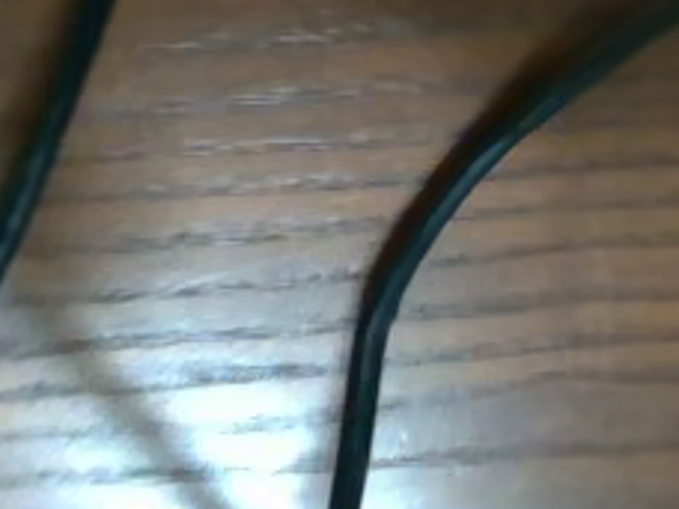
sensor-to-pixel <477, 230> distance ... 132 mm
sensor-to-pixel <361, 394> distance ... 138 mm
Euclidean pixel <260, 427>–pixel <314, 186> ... 37 mm
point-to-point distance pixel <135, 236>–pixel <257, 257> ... 17 mm
